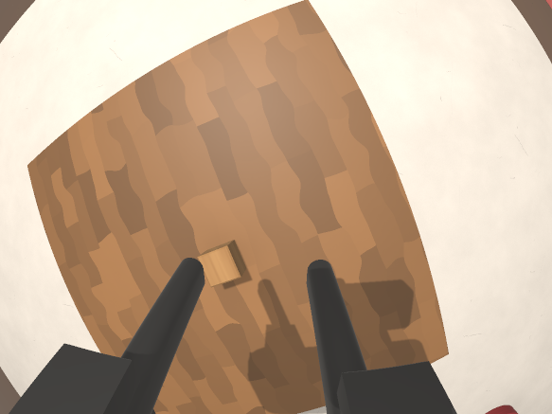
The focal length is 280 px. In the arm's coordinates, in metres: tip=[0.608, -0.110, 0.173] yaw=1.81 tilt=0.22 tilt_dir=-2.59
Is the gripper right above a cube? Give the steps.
Cube: pixel (222, 263)
Spot straight below the gripper: (273, 234)
Gap right in the picture ≈ -0.033 m
Gap up in the picture ≈ -0.017 m
Picture right, in the arm's axes = (cos(yaw), sin(yaw)) = (cos(1.81), sin(1.81)) = (-0.237, 0.972)
Picture up, in the arm's axes = (-sin(yaw), cos(yaw)) = (-0.972, -0.237)
Move = gap right × picture right + gap up × picture up = -0.033 × (-0.237, 0.972) + (-0.017) × (-0.972, -0.237) = (0.024, -0.028) m
Goal = tip + move = (0.608, -0.110) + (0.024, -0.028) = (0.632, -0.138) m
Distance to move = √(0.024² + (-0.028)²) = 0.037 m
Lined up (within 0.02 m)? 0.037 ≥ 0.02, so no
